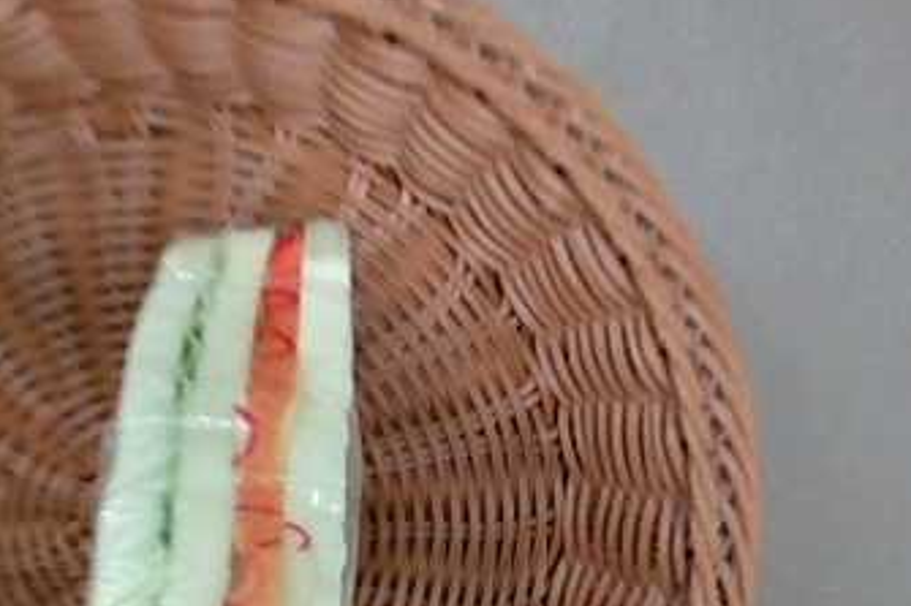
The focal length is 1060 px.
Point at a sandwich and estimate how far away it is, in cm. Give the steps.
Location: (221, 591)
Edges: (90, 575), (348, 591)
Size in the image = sqrt((348 - 90)**2 + (591 - 575)**2) = 258 px
True size ~ 5.0 cm
Depth = focal length * true size / size in the image = 1060 * 5.0 / 258 = 20.5 cm
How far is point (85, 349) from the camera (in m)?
0.281
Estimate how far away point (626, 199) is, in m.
0.224
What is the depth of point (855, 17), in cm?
26.3
